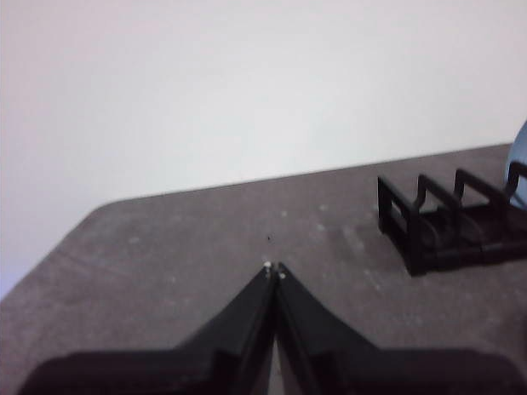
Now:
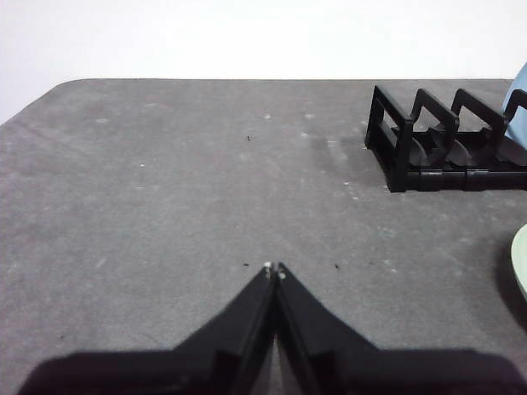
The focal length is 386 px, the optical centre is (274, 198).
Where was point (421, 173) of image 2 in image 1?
[436, 254]
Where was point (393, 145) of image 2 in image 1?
[404, 231]
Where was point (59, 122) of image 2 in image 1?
[96, 247]
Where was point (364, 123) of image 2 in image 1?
[376, 208]
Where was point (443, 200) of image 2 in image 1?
[464, 279]
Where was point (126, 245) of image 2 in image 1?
hidden
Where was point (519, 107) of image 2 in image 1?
[521, 177]
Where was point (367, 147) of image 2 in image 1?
[382, 232]
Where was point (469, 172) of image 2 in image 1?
[484, 247]
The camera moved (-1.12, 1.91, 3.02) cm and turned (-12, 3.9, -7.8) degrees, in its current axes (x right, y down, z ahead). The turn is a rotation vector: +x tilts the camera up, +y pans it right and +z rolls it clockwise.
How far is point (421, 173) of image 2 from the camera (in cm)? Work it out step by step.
Match in image 1: (436, 254)
Lens distortion: small
Without the rotation = (436, 254) rotated by (12, -3.9, 7.8) degrees = (401, 191)
Shift in x = 401 - 421 = -20 px
Pixels from centre = 401 - 274 = 127 px
Depth = (focal length × move right - pixels from centre × move ahead) / shift = (386 × (-1.12) - 127 × 3.02) / (-20) = (-432.32 - 383.54) / (-20) = -815.86 / (-20) = 40.8 cm
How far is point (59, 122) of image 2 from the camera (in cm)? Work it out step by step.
Match in image 1: (96, 247)
Lens distortion: small
Without the rotation = (96, 247) rotated by (12, -3.9, 7.8) degrees = (63, 139)
Shift in y = 139 - 122 = 17 px
Pixels from centre = 139 - 198 = -59 px
Depth = (focal length × move down - pixels from centre × move ahead) / shift = (386 × 1.91 - (-59) × 3.02) / 17 = (737.26 - (-178.18)) / 17 = 915.44 / 17 = 53.8 cm
